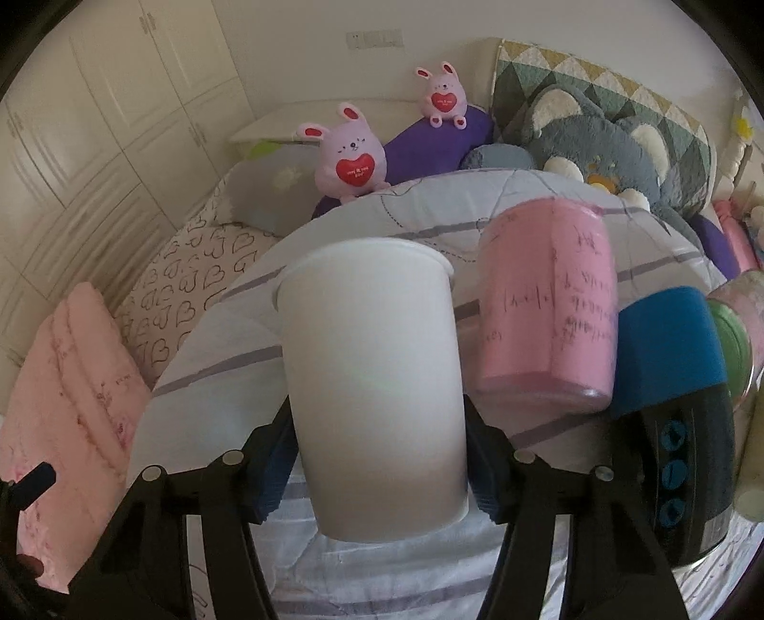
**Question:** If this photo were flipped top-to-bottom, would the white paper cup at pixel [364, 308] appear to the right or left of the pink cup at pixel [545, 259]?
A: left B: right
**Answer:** A

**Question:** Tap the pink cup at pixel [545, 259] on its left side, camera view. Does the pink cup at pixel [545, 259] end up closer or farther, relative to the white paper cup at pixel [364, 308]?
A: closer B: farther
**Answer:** B

